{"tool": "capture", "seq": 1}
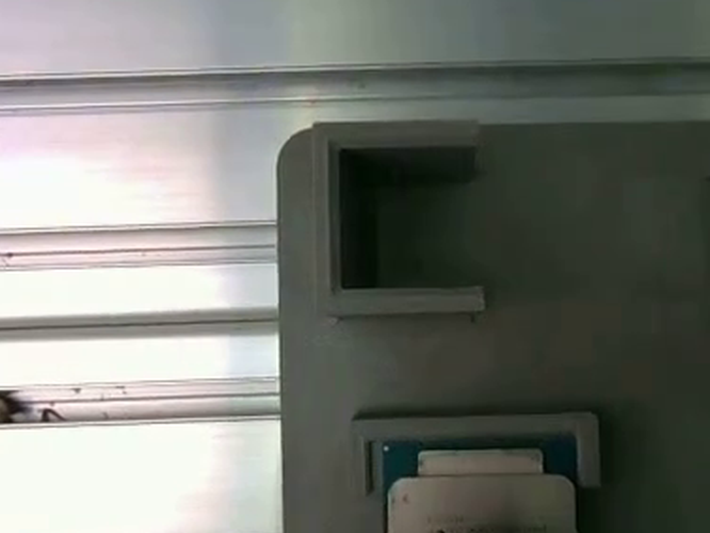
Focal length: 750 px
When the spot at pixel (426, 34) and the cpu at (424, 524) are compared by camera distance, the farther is the spot at pixel (426, 34).
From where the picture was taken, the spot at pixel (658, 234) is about eighteen centimetres away.
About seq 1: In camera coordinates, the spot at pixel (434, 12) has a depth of nineteen centimetres.
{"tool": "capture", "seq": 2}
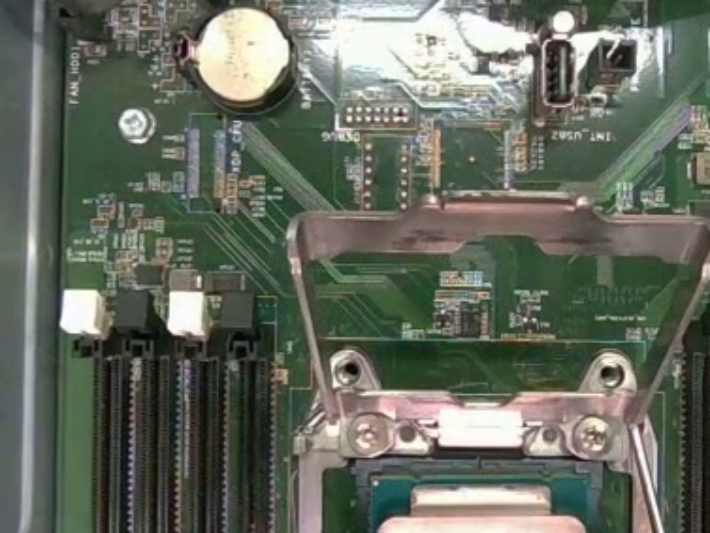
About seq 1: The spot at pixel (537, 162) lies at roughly eighteen centimetres from the camera.
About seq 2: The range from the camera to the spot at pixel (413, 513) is fifteen centimetres.
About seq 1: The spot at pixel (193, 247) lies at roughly twenty centimetres from the camera.
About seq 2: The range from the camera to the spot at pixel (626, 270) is sixteen centimetres.
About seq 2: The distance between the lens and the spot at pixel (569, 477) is fifteen centimetres.
